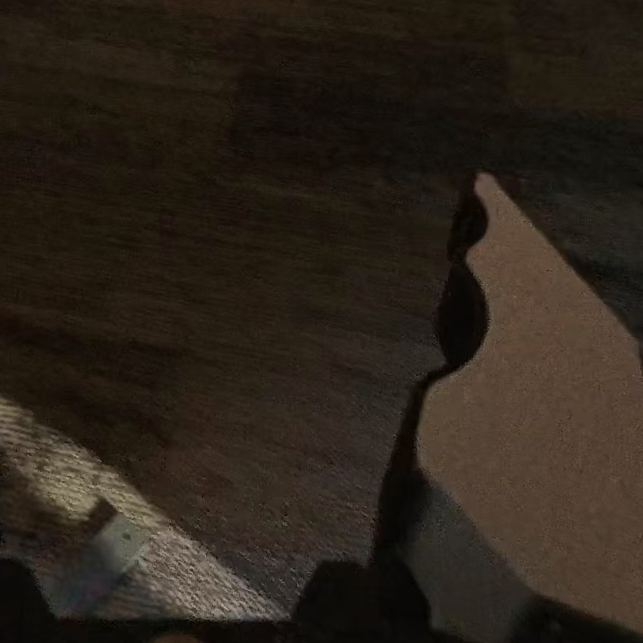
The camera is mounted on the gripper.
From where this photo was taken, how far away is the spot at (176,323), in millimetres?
913 millimetres
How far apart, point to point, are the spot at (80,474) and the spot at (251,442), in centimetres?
22.3 centimetres
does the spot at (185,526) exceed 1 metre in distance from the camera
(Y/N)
N
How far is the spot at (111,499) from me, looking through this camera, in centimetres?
81.9 centimetres
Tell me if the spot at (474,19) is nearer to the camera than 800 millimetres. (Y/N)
N
